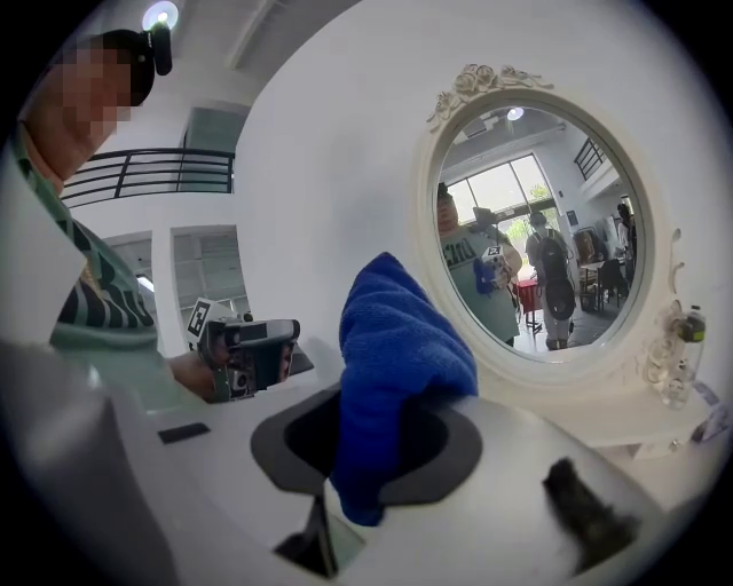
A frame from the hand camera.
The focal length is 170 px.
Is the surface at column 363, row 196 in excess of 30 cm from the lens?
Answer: Yep
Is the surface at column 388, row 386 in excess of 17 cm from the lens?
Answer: Nope
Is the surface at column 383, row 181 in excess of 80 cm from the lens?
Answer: Nope
